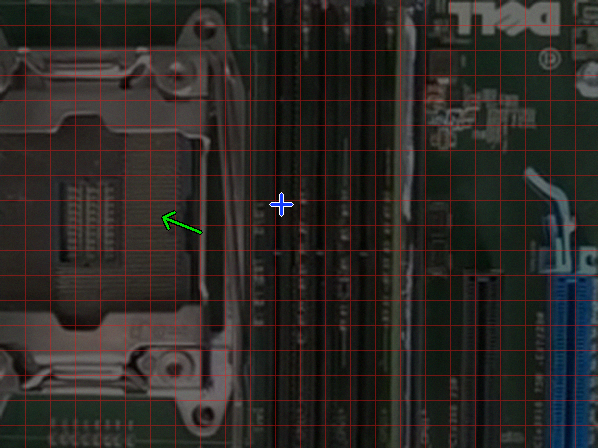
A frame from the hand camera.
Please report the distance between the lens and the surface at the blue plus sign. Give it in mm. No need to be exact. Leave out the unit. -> 203
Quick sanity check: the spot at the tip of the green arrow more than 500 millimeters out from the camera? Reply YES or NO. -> NO
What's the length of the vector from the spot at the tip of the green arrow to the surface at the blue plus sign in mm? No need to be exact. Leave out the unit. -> 29
